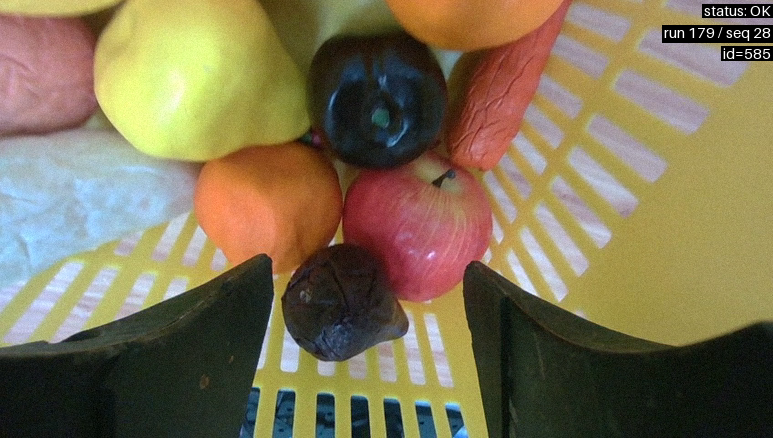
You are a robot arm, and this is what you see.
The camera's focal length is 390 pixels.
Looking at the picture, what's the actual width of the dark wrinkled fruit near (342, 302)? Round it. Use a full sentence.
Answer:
The dark wrinkled fruit near (342, 302) is approximately 5 cm in width.
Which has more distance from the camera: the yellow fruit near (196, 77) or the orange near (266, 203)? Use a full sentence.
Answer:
Between the orange near (266, 203) and the yellow fruit near (196, 77), the more distant from the lens is the orange.
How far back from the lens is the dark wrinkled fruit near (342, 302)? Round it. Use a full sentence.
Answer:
The camera is separated from the dark wrinkled fruit near (342, 302) by 15 cm.
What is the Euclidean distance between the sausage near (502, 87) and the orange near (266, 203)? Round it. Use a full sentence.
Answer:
The straight-line distance between the sausage near (502, 87) and the orange near (266, 203) is 12 cm.
